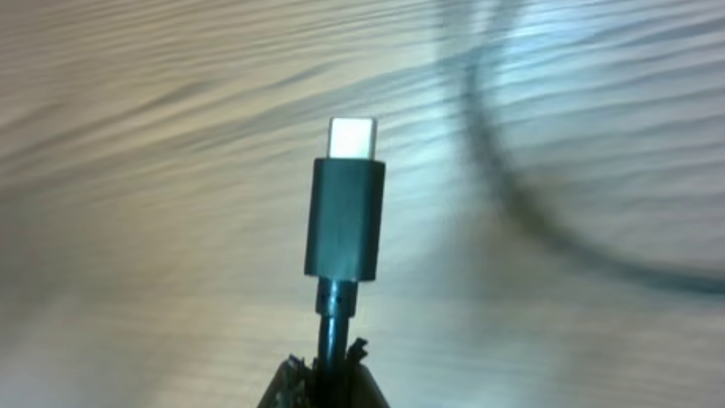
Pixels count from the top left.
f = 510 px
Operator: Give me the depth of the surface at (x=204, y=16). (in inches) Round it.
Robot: 10 in
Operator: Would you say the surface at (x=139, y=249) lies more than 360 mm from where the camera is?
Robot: No
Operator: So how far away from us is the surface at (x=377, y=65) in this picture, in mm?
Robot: 237 mm
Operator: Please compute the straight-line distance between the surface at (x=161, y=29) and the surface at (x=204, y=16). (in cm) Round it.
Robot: 3 cm
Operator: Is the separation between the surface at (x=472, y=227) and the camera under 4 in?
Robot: No
